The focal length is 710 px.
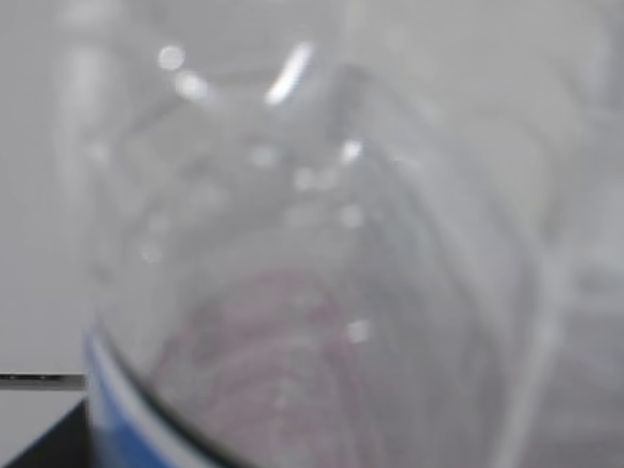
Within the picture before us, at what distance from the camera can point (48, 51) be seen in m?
0.342

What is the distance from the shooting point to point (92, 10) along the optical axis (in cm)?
33.9

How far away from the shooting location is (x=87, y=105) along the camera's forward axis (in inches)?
13.63

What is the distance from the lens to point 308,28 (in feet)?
1.145

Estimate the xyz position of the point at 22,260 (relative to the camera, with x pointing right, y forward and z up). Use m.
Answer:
(-0.139, 0.342, -0.012)

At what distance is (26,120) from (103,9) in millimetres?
65

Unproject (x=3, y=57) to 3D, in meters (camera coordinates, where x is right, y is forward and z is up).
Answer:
(-0.148, 0.339, 0.085)

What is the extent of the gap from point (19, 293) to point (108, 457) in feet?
0.904

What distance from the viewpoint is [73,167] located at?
1.125ft

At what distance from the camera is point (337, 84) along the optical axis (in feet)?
1.183

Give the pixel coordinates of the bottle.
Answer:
(388, 245)

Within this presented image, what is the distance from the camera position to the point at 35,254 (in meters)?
0.343

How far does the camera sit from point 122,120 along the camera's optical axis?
346 millimetres
